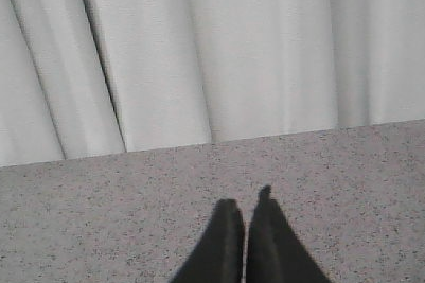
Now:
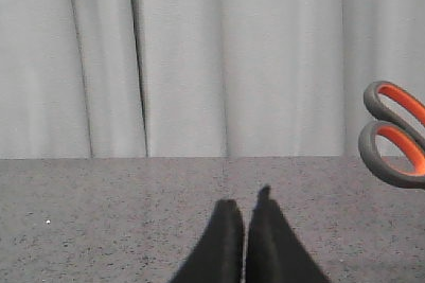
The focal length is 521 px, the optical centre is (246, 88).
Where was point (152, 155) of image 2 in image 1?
[129, 149]
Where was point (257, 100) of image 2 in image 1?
[238, 75]
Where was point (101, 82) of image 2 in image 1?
[60, 77]
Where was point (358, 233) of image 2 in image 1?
[361, 249]
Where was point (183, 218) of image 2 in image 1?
[170, 245]
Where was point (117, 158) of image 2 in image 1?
[92, 156]
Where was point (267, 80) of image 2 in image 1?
[248, 53]
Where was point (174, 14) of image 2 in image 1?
out of view
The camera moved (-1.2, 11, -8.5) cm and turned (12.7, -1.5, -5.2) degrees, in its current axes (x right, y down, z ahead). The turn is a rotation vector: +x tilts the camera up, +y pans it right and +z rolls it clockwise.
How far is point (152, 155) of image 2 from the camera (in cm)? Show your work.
In image 1: (129, 149)
Lens distortion: small
With the camera's turn undone = (129, 149) rotated by (-12.7, 1.5, 5.2) degrees = (127, 259)
Shift in y = 259 - 155 = 104 px
Pixels from centre = 259 - 88 = 171 px
Depth = (focal length · move down - pixels from centre · move ahead) / shift = (521 · 11 - 171 · (-8.5)) / 104 = (5731 - (-1453.5)) / 104 = 7184.5 / 104 = 69.1 cm
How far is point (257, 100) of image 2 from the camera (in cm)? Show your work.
In image 1: (238, 75)
Lens distortion: small
With the camera's turn undone = (238, 75) rotated by (-12.7, 1.5, 5.2) degrees = (248, 192)
Shift in y = 192 - 100 = 92 px
Pixels from centre = 192 - 88 = 104 px
Depth = (focal length · move down - pixels from centre · move ahead) / shift = (521 · 11 - 104 · (-8.5)) / 92 = (5731 - (-884)) / 92 = 6615 / 92 = 71.9 cm
